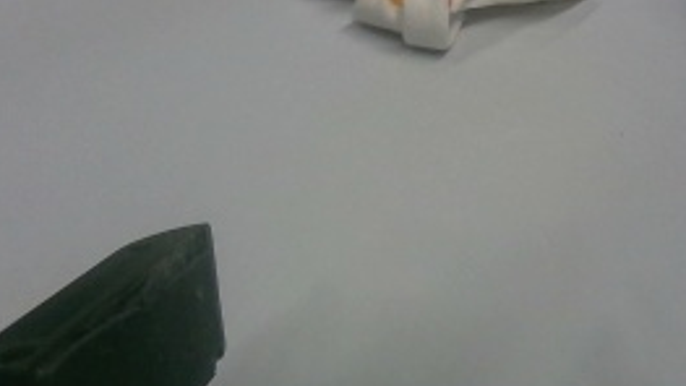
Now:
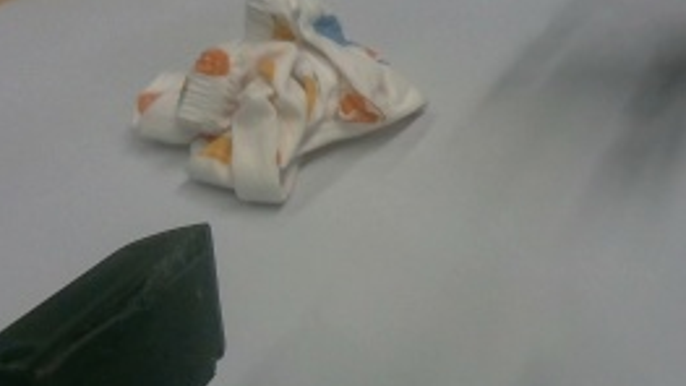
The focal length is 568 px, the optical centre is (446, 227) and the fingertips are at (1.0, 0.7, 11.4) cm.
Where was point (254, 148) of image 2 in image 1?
out of view
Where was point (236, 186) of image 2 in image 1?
[403, 27]
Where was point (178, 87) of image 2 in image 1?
out of view
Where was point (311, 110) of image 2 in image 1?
out of view
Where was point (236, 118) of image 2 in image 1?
out of view
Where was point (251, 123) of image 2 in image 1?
out of view
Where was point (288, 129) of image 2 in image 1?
out of view
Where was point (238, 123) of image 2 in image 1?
out of view
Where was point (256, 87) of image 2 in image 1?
out of view
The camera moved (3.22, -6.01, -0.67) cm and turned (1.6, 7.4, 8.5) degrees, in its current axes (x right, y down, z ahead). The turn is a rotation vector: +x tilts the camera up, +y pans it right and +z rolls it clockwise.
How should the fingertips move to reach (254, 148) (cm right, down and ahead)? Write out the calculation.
Match in image 1: out of view, so can't triangulate
Estimated depth ≈ 26.4 cm
Right of the camera = (x - centre x) × depth / focal length = (254 - 446) × 26.4 / 568 = -8.9 cm
Down from the camera = (y - centre y) × depth / focal length = (148 - 227) × 26.4 / 568 = -3.7 cm
Offset = (right, down, depth) - fingertips = (-8.9, -3.7, 26.4) - (1.0, 0.7, 11.4) = (-9.9, -4.4, 15.0) cm
If I closed now, would that point be between the fingertips? no
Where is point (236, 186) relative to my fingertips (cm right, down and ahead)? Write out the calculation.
Match in image 1: (403, 27)
Lens distortion: small
Corrected for the turn = (403, 27) rotated by (-1.6, -7.4, -8.5) degrees = (301, 55)
Disparity in y = 55 - 186 = -131 px
Pixels from centre = 55 - 227 = -172 px
Depth = (focal length × move down - pixels from centre × move ahead) / disparity = (568 × (-6.01) - (-172) × (-0.67)) / (-131) = (-3413.68 - 115.24) / (-131) = -3528.92 / (-131) = 26.9 cm
Right of the camera = (x - centre x) × depth / focal length = (236 - 446) × 26.9 / 568 = -9.9 cm
Down from the camera = (y - centre y) × depth / focal length = (186 - 227) × 26.9 / 568 = -1.9 cm
Offset = (right, down, depth) - fingertips = (-9.9, -1.9, 26.9) - (1.0, 0.7, 11.4) = (-10.9, -2.6, 15.5) cm
If I closed now, would that point be between the fingertips? no
